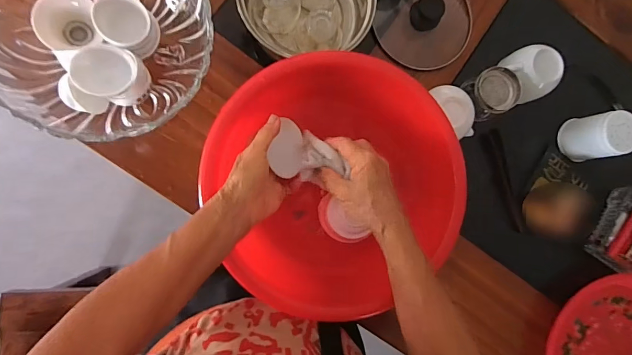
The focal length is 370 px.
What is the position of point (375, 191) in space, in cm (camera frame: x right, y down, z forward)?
(6.0, 1.4, 37.4)

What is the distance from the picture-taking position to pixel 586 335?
543 millimetres

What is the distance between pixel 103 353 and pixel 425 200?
0.37m

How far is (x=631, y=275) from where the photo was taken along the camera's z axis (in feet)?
1.77

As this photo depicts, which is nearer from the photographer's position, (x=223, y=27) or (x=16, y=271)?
(x=223, y=27)

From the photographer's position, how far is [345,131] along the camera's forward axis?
0.49 meters

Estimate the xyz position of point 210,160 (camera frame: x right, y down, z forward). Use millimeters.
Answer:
(-115, -18, 414)

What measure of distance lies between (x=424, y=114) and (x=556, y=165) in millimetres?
272

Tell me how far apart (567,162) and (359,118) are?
13.85 inches

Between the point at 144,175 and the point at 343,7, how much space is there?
1.126 feet

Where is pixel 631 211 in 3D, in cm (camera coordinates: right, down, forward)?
(47.3, 5.1, 54.4)

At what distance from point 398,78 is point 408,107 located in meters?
0.04

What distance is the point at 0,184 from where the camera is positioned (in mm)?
1154

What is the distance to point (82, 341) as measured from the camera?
0.28 metres

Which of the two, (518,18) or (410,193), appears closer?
(410,193)

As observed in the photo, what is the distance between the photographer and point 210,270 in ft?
1.19

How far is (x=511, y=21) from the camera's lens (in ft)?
1.83

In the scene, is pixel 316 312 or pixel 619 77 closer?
pixel 316 312

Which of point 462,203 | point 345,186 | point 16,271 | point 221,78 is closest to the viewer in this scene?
point 345,186

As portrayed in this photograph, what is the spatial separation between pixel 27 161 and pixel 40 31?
0.94 metres

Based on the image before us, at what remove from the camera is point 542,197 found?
53.3 cm

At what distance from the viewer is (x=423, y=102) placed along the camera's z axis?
449mm

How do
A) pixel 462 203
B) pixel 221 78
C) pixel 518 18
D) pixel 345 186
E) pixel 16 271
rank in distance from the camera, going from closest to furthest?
pixel 345 186, pixel 462 203, pixel 221 78, pixel 518 18, pixel 16 271
